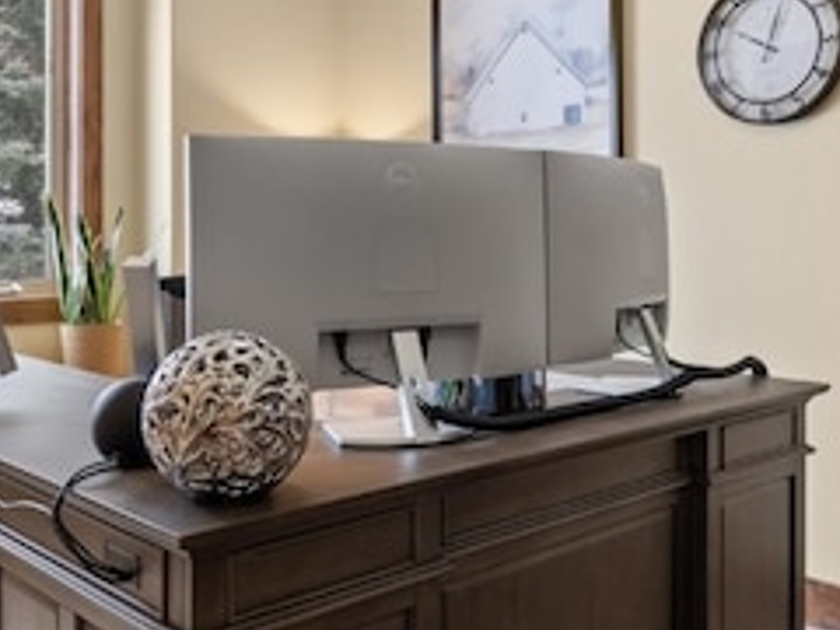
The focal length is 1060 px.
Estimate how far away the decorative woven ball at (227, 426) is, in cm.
135.8
